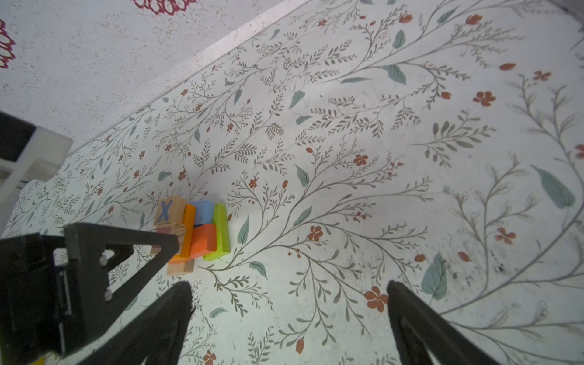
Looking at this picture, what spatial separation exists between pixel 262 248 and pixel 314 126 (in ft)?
0.51

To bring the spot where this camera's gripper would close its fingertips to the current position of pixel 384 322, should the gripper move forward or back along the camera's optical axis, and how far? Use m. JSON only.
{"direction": "forward", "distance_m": 0.074}

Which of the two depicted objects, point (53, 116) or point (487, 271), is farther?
point (53, 116)

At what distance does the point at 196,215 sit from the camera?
9.82 inches

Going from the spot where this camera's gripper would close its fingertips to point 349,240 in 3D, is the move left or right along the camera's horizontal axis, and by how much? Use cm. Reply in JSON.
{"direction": "right", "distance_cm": 6.0}

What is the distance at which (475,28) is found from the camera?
231 mm

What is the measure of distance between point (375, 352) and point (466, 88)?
251mm

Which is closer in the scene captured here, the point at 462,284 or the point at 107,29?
the point at 462,284

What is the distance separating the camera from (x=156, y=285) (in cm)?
27.5

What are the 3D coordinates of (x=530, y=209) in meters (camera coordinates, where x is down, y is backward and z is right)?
(0.023, -0.159, 0.187)

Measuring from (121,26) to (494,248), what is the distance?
24.79 inches

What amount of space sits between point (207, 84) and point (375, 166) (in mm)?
360

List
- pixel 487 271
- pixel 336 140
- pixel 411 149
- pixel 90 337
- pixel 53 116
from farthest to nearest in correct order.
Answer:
pixel 53 116
pixel 336 140
pixel 411 149
pixel 487 271
pixel 90 337

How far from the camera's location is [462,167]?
0.19m

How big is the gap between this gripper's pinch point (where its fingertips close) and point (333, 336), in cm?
12.2

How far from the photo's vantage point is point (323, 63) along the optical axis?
0.996 ft

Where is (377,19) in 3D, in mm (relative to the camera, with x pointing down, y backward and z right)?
(-213, -293, 126)

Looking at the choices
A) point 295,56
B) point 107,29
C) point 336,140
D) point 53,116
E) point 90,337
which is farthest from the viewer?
point 53,116

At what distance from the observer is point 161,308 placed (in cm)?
7.5

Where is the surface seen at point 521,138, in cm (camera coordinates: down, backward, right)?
(-3.2, -17.8, 20.2)

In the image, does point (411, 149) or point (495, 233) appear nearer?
point (495, 233)

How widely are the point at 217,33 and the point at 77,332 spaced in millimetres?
490

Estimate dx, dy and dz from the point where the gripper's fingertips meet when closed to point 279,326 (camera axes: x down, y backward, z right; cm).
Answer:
(8.4, -10.3, -0.9)

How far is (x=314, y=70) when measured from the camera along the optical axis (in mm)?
306

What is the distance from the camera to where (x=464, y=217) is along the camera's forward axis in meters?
0.17

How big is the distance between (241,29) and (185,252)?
429 millimetres

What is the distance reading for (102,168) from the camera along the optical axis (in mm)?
451
